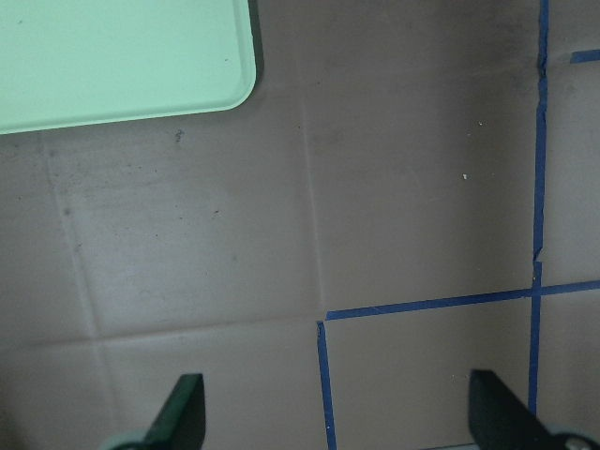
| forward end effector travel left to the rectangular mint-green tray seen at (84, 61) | 251 millimeters |
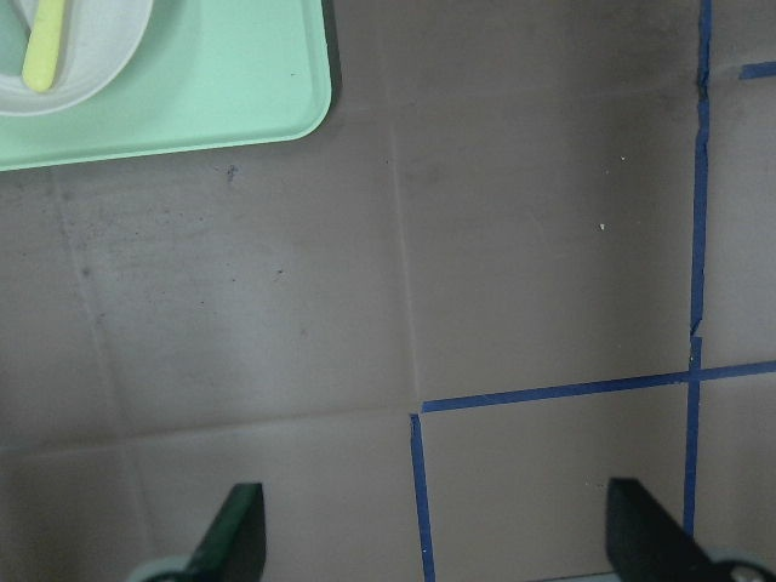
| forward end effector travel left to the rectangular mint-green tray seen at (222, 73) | 254 millimeters |
